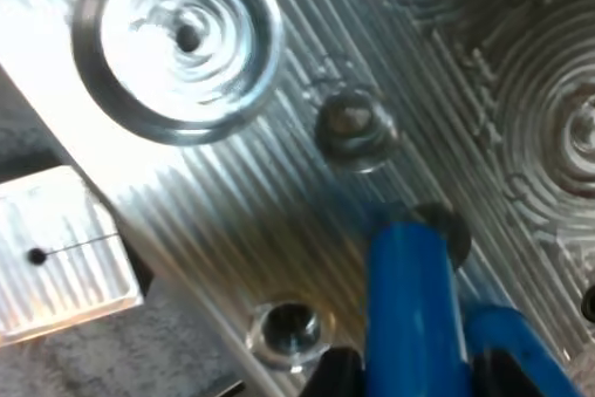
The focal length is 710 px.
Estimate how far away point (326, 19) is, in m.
0.144
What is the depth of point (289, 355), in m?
0.161
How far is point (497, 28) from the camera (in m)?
0.150
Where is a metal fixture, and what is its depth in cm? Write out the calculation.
Pixel: (177, 25)
Edge pixels: (73, 39), (282, 39)
Size in pixels = 282 - 73 = 209 px
Actual size ≈ 4.0 cm
Distance = focal length * actual size / size in pixels = 710 * 4.0 / 209 = 13.6 cm
